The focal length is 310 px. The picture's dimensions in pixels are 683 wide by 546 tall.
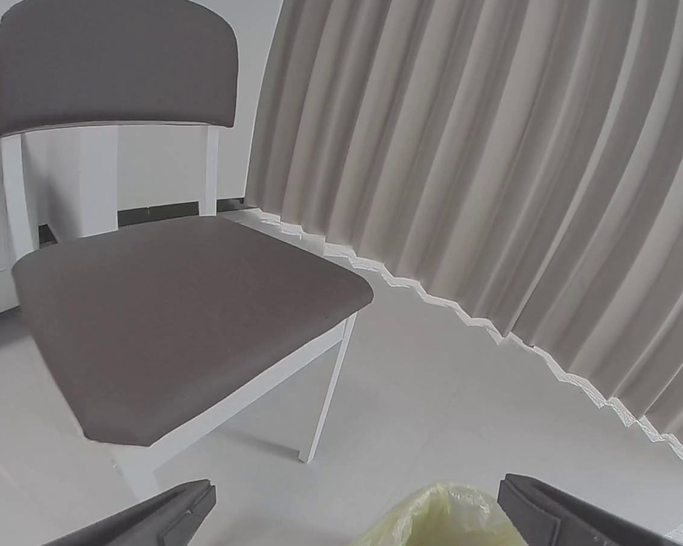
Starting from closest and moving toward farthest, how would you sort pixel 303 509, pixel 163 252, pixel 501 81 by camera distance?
pixel 163 252, pixel 303 509, pixel 501 81

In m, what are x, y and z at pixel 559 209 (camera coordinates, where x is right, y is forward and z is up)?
(0.896, 1.142, 0.297)

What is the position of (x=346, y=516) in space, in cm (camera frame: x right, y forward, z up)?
(0.8, 49.8, -47.9)

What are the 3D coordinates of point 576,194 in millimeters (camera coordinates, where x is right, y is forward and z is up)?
(943, 1083, 354)

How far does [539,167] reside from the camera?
1157mm

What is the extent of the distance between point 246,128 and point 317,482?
203.9 centimetres

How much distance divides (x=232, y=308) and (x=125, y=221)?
1.668m

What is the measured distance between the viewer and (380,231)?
1697 mm

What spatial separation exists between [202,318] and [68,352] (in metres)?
0.125

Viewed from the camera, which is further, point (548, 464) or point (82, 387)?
point (548, 464)

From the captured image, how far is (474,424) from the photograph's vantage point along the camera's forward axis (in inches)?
32.02

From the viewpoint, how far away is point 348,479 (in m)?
0.579

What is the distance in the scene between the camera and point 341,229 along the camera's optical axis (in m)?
1.819

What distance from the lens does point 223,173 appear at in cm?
195.1

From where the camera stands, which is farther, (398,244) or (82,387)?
(398,244)

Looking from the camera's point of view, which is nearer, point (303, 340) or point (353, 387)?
point (303, 340)

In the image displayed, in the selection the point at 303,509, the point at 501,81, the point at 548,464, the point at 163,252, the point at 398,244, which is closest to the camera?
the point at 163,252

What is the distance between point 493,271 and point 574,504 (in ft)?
4.747

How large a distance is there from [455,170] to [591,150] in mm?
600

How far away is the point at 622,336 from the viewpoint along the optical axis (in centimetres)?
106.8

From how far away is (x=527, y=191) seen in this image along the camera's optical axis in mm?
1205

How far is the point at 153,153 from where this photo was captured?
59.94 inches

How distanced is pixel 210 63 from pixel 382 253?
137.2cm
